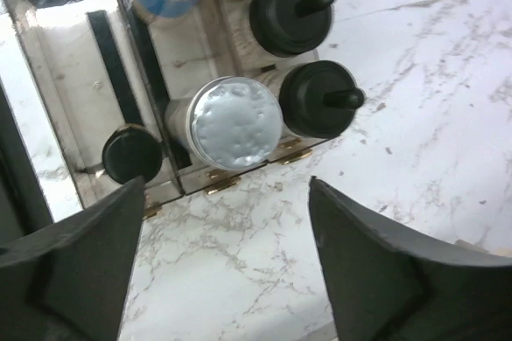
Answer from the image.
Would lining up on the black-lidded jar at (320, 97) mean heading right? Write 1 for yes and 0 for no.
1
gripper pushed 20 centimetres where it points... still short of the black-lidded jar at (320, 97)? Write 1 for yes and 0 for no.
0
